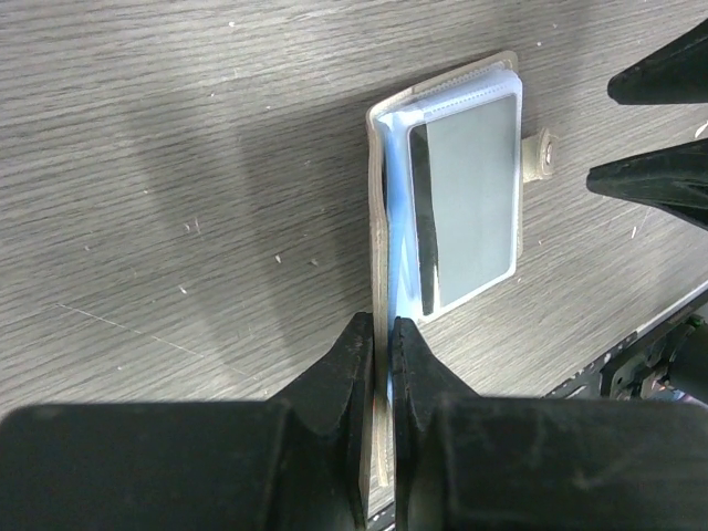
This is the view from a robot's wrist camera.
Seen from the camera, the surface at (136, 443) lies at a depth of 34 mm.
Relative to the camera, the surface at (59, 268) sits at a depth of 144 mm.
The camera's distance to the surface at (693, 202) comes out to 170 mm.
The scene depth at the surface at (408, 64) is 178 mm.
Between the surface at (458, 183) and the surface at (59, 268), the distance is 138 mm.
